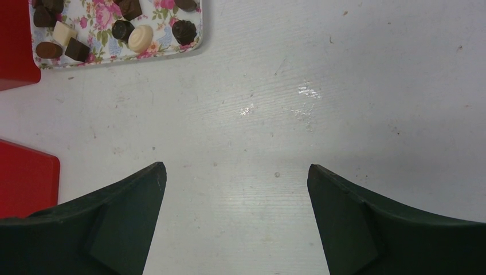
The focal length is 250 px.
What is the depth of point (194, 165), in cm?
32.2
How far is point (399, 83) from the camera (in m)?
0.239
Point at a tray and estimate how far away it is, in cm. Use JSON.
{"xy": [90, 15], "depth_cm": 35.5}
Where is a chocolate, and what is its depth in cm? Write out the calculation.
Pixel: (184, 34)
Endpoints: (172, 32), (196, 32)
Size in the image = 196 - 172 = 24 px
Real size ≈ 2.8 cm
Depth = focal length * real size / size in the image = 250 * 2.8 / 24 = 29.2 cm
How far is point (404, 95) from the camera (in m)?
0.239
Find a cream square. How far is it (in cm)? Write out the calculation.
Pixel: (65, 32)
Endpoints: (58, 42), (68, 26)
Size in the image = sqrt((68 - 58)^2 + (42 - 26)^2) = 19 px
Real size ≈ 2.8 cm
Depth = focal length * real size / size in the image = 250 * 2.8 / 19 = 36.8 cm
